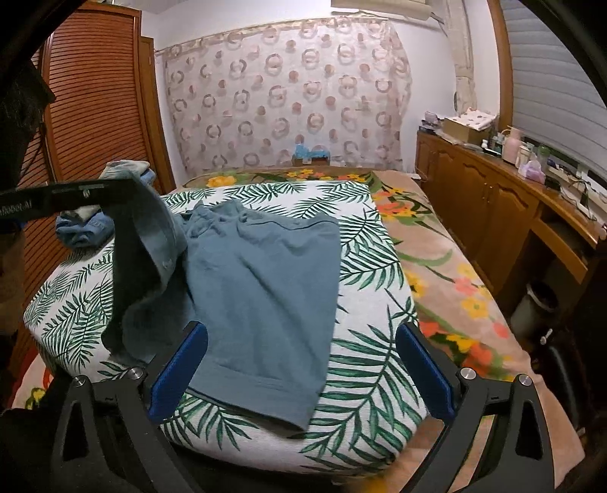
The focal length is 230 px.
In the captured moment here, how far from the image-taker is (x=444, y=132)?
4.631 ft

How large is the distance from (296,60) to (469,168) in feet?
5.287

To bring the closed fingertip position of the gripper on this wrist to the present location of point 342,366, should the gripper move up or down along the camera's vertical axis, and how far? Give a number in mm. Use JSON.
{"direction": "down", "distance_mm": 69}

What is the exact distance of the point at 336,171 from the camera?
1.445 metres

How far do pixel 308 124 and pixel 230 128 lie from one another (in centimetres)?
72.1

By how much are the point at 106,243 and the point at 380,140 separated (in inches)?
83.88

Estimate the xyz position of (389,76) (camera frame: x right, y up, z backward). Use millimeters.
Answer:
(753, 1579, -1480)

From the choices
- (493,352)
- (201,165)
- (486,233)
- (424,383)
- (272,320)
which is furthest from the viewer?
(201,165)

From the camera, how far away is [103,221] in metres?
0.363

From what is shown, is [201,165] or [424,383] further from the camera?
[201,165]

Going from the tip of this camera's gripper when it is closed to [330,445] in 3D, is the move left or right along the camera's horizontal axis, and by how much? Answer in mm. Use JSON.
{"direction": "right", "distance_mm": 23}

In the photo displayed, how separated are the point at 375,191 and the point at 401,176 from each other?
41.2cm

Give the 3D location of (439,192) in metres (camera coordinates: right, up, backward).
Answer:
(1.083, 0.527, -1.586)

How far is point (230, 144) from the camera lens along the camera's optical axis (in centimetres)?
201.3

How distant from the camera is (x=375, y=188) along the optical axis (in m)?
1.199

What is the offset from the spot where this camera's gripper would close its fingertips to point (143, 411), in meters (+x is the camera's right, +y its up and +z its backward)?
(-0.051, -0.011, 0.078)

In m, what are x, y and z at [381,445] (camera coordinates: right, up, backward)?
(0.067, -0.157, -0.147)

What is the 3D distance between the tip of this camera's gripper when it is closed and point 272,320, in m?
0.137

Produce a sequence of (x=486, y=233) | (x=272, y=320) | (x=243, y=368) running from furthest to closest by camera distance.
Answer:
(x=486, y=233)
(x=272, y=320)
(x=243, y=368)

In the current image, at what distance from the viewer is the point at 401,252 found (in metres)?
0.744

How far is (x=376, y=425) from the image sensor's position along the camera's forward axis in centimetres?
16.3

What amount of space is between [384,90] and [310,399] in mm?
2220

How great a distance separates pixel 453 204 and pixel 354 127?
107.7cm

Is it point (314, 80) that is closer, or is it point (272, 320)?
point (272, 320)

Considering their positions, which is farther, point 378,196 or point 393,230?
point 378,196

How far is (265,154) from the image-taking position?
2.065m

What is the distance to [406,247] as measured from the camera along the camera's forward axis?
0.764 metres
